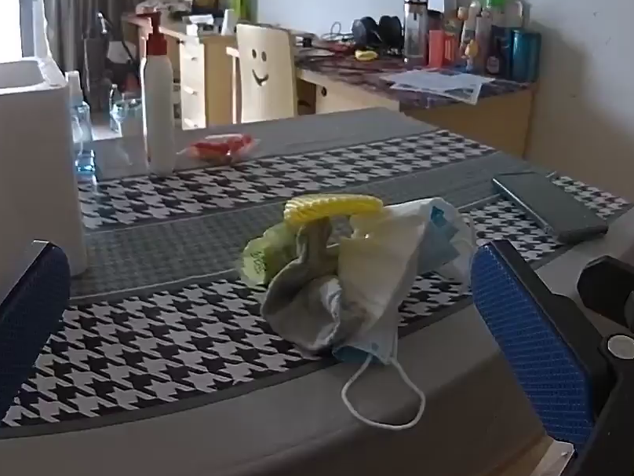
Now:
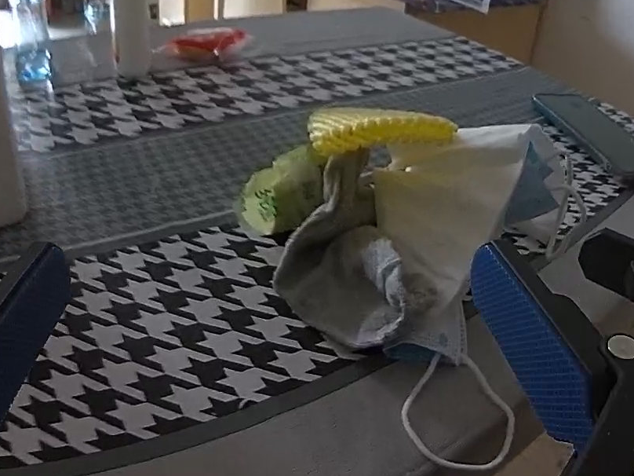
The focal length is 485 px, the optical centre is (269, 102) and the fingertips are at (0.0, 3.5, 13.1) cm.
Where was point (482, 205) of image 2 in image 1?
[399, 255]
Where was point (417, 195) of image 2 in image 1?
[361, 253]
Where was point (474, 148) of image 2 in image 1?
[398, 217]
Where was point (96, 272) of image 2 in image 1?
[138, 307]
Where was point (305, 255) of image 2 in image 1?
[283, 294]
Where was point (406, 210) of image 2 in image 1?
[355, 262]
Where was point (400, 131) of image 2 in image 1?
[343, 206]
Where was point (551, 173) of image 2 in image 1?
[457, 232]
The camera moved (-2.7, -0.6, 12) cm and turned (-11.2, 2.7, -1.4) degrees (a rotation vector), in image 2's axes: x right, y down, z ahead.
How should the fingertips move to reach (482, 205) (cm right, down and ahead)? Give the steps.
Same point in image 1: (399, 255)
Lens distortion: too large to triangulate
Estimated depth ≈ 20.5 cm
Right of the camera ≈ 9.8 cm
Down from the camera ≈ 4.7 cm
Offset = (right, down, depth) - fingertips = (9.8, 4.7, 20.5) - (0.0, 3.5, 13.1) = (9.8, 1.2, 7.4) cm
Would the fingertips close on that exact spot? no
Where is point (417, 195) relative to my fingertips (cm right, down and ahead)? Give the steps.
Same point in image 1: (361, 253)
Lens distortion: small
With the camera's turn undone = (361, 253) rotated by (11.2, -2.7, 1.4) degrees = (332, 155)
Disparity in x = 332 - 417 = -85 px
Pixels from centre = 332 - 269 = 63 px
Depth = (focal length * move right - pixels from centre * move ahead) / disparity = (485 * (-2.7) - 63 * 12) / (-85) = (-1309.5 - 756) / (-85) = -2065.5 / (-85) = 24.3 cm
Right of the camera ≈ 7.8 cm
Down from the camera ≈ 4.9 cm
Offset = (right, down, depth) - fingertips = (7.8, 4.9, 24.3) - (0.0, 3.5, 13.1) = (7.8, 1.4, 11.2) cm
Would the fingertips close on that exact spot? no
